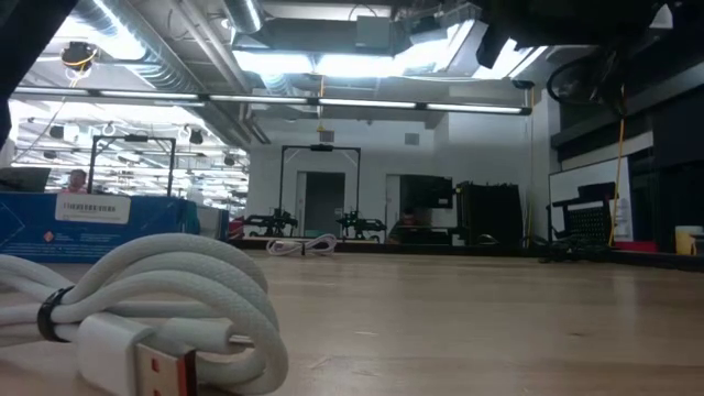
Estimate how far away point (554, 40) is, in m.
0.275
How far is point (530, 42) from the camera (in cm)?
28.4
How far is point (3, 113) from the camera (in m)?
0.383
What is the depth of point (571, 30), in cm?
26.7
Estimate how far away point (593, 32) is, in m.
0.263
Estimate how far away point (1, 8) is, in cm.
34.1
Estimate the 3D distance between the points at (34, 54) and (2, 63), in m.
0.028
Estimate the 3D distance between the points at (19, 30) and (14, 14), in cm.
1.5
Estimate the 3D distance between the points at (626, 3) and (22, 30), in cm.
51.9
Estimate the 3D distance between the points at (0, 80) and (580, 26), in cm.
53.6
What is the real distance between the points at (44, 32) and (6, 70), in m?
0.054
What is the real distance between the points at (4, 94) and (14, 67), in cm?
3.1
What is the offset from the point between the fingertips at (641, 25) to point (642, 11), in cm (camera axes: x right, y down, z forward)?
-1.0, -0.3, -1.3
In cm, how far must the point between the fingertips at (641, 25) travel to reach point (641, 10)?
1.7
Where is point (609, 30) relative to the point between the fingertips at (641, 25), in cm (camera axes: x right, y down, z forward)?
-1.5, -0.2, 1.0
